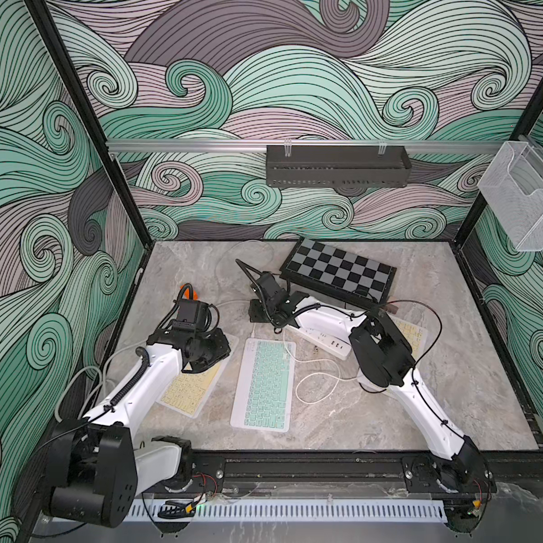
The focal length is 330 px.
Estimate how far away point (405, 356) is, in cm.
63.3
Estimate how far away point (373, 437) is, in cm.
80.6
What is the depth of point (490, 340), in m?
0.988
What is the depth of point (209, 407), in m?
0.854
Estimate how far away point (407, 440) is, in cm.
80.3
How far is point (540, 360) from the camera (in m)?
0.889
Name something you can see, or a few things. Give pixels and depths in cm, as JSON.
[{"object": "green white keyboard", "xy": [263, 401], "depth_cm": 85.5}, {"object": "black white chessboard", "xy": [311, 263], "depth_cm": 112.1}]
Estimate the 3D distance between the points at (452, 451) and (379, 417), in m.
0.215
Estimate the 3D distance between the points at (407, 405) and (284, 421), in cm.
32.5
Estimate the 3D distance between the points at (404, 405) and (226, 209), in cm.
85.5
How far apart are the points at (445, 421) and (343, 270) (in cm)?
56.0
